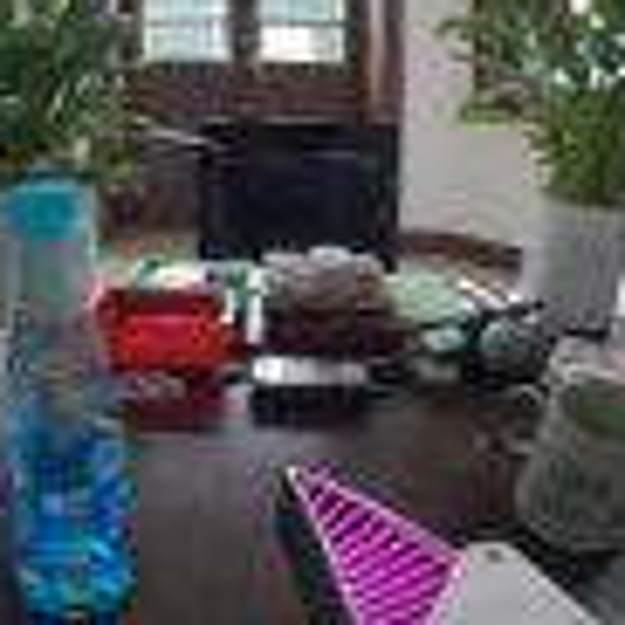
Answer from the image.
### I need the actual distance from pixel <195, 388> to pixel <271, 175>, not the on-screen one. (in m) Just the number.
0.628

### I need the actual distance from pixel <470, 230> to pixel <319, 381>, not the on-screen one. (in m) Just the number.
3.306

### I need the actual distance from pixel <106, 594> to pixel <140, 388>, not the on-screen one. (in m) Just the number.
0.283

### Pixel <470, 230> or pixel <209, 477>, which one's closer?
pixel <209, 477>

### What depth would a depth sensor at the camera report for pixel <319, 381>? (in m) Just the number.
0.576

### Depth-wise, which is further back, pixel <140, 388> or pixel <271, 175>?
pixel <271, 175>

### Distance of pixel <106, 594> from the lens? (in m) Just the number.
0.305

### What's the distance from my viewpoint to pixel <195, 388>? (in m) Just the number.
0.581

